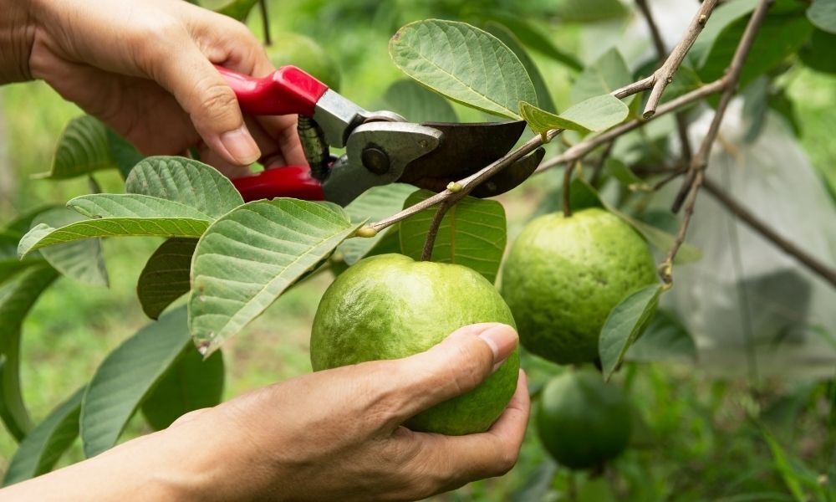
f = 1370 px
The offset in depth of the shear spring @ 314,147 relative to the green leaf @ 256,262 is 138 mm.
The camera is separated from the guava fruit @ 414,326 by 535 mm.
The pruning shears have a depth from the camera of 601 mm.
